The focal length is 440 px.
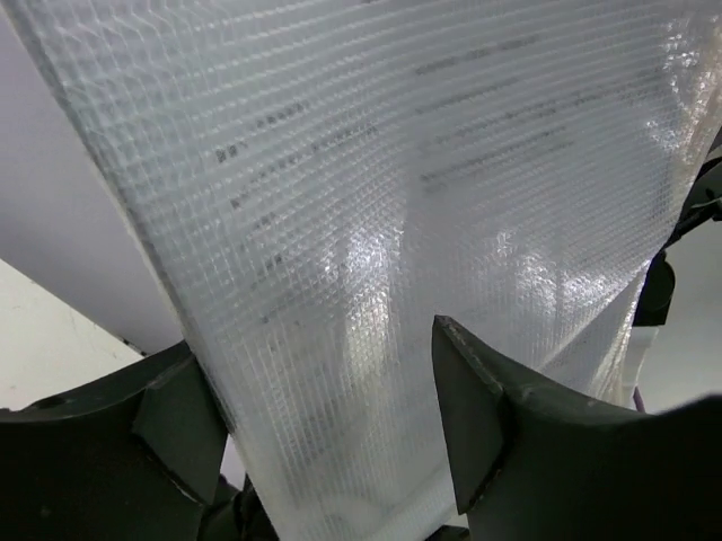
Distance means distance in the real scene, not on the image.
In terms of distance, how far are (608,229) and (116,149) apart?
19.6 centimetres

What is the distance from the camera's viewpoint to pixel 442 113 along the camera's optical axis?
132 millimetres

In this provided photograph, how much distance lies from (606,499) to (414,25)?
0.117 metres

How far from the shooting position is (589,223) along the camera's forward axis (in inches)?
7.48

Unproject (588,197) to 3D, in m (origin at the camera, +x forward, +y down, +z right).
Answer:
(0.184, -0.032, 0.099)

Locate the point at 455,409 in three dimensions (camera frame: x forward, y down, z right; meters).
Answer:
(0.106, 0.032, 0.025)

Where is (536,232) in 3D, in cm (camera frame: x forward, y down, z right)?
(17.3, -1.7, 7.2)

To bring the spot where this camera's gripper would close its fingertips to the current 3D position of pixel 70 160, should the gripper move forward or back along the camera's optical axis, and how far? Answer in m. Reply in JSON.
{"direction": "forward", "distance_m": 0.341}

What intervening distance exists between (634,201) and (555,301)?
6.0 cm

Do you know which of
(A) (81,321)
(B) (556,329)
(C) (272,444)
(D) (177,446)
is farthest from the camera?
(A) (81,321)

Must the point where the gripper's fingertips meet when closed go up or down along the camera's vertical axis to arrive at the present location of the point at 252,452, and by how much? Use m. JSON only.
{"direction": "down", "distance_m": 0.035}

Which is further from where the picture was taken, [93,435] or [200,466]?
[200,466]

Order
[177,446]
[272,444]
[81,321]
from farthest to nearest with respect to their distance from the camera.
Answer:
[81,321] > [272,444] > [177,446]

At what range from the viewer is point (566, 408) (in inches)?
2.75

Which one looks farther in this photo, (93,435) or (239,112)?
(239,112)

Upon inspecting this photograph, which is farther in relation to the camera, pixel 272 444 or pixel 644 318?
pixel 644 318

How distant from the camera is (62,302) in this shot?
20.06 inches

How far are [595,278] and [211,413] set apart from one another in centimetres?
17.6

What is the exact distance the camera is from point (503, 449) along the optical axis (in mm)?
71

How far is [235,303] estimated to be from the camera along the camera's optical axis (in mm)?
109

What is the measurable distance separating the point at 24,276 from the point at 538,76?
544 mm

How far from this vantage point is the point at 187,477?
0.097m

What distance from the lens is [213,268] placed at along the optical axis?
0.103 meters

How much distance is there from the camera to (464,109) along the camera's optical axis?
0.136m

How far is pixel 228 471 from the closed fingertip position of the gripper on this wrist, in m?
0.529

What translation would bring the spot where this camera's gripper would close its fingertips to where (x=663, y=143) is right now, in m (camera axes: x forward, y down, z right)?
(0.044, -0.075, 0.143)

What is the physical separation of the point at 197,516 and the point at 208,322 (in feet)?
0.147
